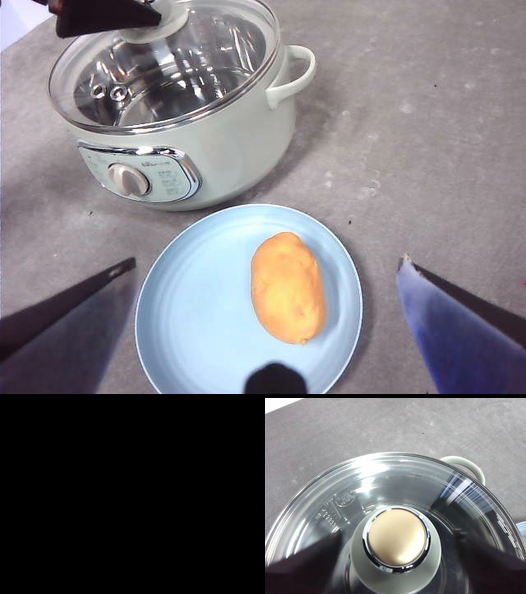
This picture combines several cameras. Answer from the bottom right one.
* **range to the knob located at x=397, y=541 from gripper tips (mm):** 10
